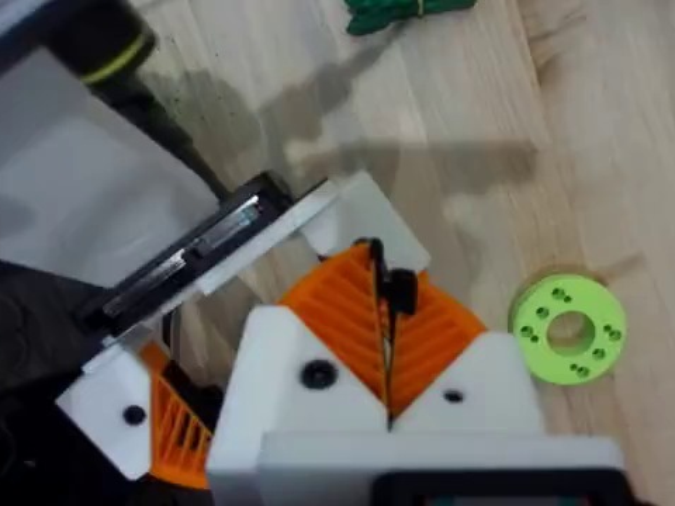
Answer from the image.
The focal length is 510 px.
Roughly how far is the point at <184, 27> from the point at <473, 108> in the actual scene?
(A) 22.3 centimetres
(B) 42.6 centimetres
(A) 22.3 centimetres
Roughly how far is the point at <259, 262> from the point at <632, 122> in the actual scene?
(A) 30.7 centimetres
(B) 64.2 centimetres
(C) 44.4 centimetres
(A) 30.7 centimetres
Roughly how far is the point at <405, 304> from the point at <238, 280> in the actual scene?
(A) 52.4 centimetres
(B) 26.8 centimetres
(B) 26.8 centimetres
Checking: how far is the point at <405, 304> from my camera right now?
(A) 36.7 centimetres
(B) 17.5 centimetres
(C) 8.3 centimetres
(B) 17.5 centimetres
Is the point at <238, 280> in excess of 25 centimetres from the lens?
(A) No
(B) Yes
(B) Yes
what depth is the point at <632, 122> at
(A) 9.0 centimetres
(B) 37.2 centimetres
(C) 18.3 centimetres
(B) 37.2 centimetres
